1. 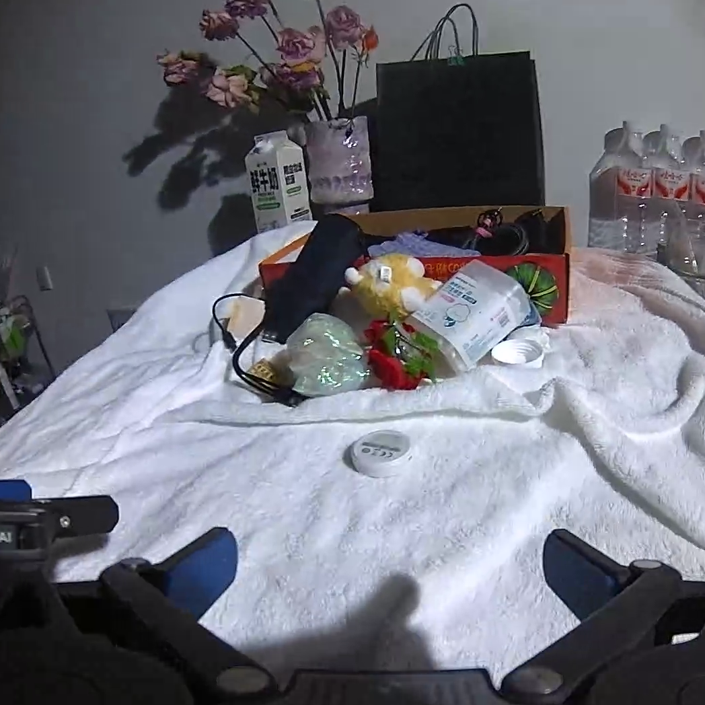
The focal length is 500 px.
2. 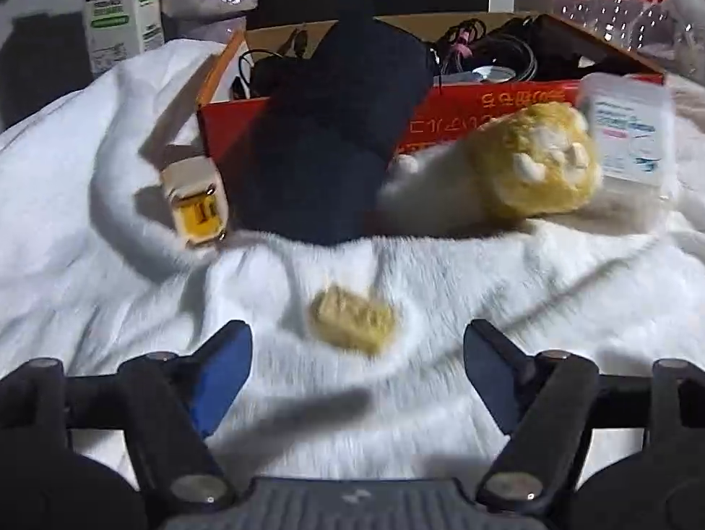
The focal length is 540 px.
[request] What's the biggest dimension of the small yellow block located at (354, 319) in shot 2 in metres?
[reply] 0.040 metres
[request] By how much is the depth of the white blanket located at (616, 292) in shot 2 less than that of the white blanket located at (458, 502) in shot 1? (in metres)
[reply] 0.056 metres
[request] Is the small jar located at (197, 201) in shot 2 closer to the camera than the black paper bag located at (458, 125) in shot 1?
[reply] yes
